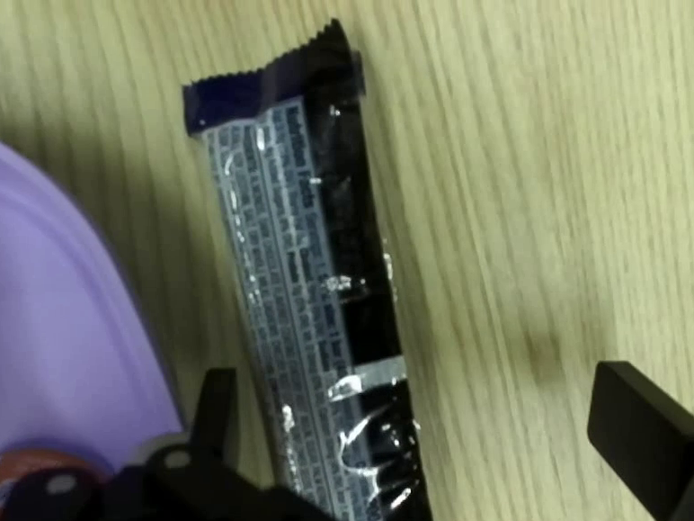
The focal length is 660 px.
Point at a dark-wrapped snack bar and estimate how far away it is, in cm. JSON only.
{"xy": [314, 296], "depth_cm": 15.9}
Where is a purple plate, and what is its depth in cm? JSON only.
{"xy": [6, 261], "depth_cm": 17.8}
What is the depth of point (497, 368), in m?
0.180
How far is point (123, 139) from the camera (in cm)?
17.3
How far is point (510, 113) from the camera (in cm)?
16.6
